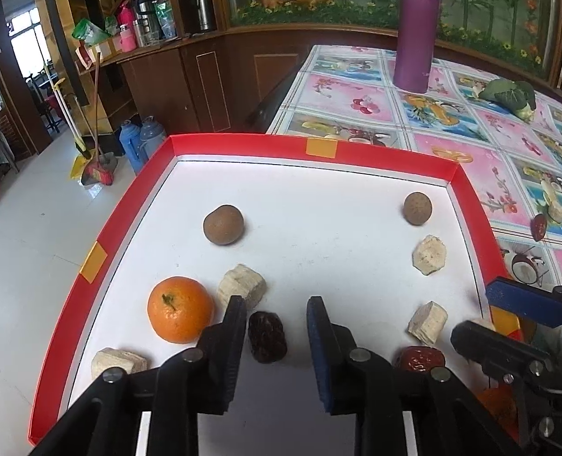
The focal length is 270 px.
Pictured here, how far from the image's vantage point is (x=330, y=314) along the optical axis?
0.472 ft

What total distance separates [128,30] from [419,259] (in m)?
1.757

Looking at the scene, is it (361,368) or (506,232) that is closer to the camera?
(361,368)

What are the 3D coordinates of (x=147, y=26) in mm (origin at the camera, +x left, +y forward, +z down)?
(771, 1122, -1193)

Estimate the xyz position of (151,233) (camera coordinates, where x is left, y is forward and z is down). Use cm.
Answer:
(9.5, 18.3, 0.4)

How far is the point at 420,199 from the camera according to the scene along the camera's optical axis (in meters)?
0.175

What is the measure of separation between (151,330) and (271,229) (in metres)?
0.101

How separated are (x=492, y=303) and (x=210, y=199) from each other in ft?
0.687

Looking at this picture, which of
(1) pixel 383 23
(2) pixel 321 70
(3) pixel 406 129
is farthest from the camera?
(1) pixel 383 23

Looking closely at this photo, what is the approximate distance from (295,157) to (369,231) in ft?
0.289

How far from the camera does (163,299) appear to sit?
11.7 centimetres

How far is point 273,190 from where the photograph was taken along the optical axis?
0.208m

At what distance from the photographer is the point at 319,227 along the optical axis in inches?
7.25

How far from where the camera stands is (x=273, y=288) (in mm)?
155

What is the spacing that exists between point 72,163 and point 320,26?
7.359 ft

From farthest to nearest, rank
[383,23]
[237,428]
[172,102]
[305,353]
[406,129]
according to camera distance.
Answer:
[172,102]
[383,23]
[406,129]
[305,353]
[237,428]

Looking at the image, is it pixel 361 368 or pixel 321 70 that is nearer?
pixel 361 368

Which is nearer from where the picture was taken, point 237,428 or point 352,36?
point 237,428

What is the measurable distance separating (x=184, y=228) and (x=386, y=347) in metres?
0.152

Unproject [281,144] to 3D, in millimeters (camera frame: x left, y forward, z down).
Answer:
(-1, 217, -69)

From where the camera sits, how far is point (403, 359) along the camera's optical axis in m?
0.114

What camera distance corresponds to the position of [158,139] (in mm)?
1329

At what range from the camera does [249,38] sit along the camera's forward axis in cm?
109.1
